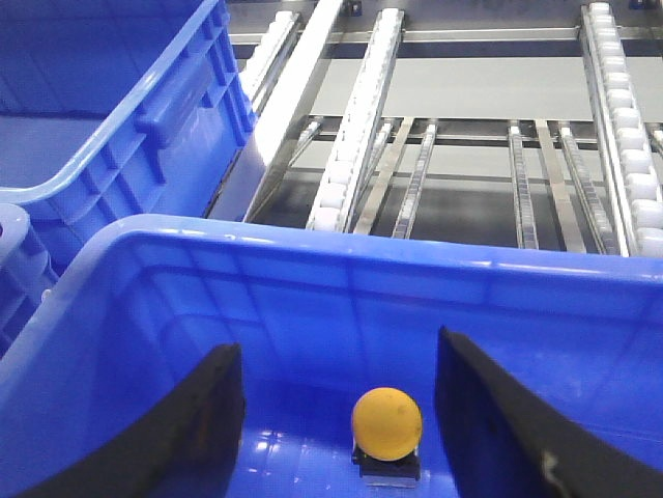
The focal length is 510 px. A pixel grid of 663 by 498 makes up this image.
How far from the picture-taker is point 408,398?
276 millimetres

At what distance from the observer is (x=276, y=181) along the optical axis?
0.528 meters

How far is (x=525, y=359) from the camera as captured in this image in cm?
27.6

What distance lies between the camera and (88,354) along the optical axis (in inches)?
10.39

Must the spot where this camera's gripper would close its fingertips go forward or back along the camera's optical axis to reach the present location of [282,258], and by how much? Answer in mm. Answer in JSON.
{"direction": "forward", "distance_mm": 144}

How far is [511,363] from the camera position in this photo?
28.1 centimetres

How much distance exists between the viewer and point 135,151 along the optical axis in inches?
14.88

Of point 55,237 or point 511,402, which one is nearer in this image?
point 511,402

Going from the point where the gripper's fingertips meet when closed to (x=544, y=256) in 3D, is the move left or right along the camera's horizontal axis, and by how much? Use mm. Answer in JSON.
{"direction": "right", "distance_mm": 93}

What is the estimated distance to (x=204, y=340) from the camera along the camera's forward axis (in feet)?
1.142

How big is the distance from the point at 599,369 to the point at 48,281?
322mm

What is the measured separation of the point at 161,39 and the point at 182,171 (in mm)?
189

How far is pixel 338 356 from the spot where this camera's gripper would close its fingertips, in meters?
0.210

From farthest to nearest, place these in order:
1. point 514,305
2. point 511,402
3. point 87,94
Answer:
1. point 87,94
2. point 514,305
3. point 511,402

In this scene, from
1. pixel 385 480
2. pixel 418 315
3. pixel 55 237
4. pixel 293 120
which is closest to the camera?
pixel 418 315

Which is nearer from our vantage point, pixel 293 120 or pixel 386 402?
pixel 386 402

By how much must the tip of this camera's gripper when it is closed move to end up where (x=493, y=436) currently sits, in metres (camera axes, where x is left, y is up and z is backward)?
(-0.025, 0.000, 0.036)

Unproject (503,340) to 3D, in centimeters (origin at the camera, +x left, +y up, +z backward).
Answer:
(-8.8, -5.4, -26.7)

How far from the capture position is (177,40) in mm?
413

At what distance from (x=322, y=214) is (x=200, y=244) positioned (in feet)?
0.696

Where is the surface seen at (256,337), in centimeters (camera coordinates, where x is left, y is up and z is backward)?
(5.1, -6.5, -33.0)

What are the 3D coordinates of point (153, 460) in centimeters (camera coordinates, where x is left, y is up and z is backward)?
(2.5, -3.1, -7.1)

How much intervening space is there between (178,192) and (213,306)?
0.547 ft

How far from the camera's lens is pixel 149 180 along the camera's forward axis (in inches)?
15.91

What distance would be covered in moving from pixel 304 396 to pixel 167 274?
135mm

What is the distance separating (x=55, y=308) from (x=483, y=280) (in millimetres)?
205

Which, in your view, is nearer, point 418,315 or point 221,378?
point 221,378
